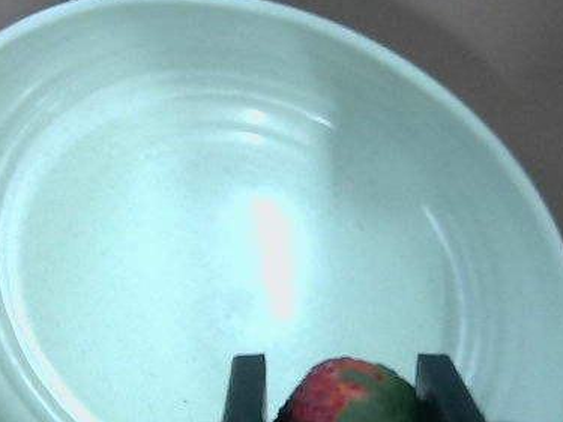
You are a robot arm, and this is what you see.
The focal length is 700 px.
how much do i slide the jaws over and up or down so they're lined up on the plate seen at (x=159, y=182)
In centimetres, please. Return JSON. Count right and down as positive.
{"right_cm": -5.1, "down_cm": -4.2}
